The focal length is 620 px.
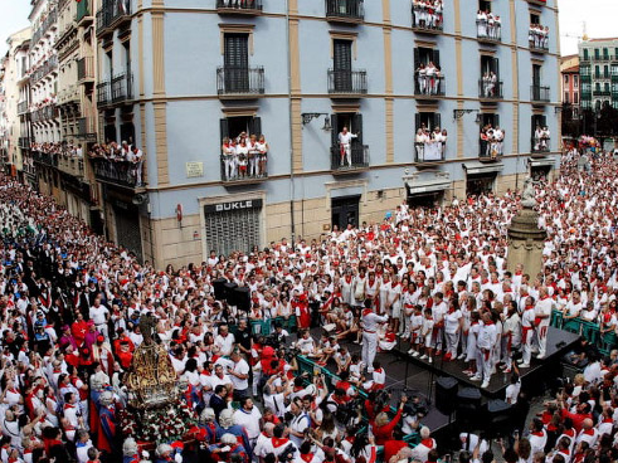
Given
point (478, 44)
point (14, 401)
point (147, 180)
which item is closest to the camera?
point (14, 401)

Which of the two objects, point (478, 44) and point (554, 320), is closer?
point (554, 320)

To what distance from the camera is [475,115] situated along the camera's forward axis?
105ft

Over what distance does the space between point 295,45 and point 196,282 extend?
11.2 metres

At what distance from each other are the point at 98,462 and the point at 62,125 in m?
33.9

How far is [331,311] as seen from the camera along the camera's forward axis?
15.9 metres

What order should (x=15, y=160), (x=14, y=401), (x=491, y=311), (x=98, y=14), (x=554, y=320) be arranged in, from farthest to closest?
(x=15, y=160) > (x=98, y=14) > (x=554, y=320) > (x=491, y=311) > (x=14, y=401)

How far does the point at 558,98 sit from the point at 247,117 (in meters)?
23.3

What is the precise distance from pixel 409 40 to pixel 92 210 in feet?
56.0

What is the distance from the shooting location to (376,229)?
24534mm

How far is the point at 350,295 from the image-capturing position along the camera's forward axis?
661 inches

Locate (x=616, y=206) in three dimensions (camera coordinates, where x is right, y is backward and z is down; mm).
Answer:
(12208, -25354, -985)

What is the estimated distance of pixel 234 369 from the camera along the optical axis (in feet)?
37.5

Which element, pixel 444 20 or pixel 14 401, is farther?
pixel 444 20

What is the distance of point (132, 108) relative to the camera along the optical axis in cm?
2262

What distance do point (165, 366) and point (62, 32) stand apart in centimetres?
3295

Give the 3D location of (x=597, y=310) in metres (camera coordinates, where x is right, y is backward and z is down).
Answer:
(6.77, -14.97, 1.85)

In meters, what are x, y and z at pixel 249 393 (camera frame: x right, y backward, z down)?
(-1.09, -11.36, 2.95)

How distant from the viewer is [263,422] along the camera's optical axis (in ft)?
30.6

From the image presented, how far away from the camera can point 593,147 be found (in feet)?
197

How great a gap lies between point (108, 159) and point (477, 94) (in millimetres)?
18826

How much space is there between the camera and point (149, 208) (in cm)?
2150

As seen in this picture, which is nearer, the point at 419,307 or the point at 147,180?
the point at 419,307
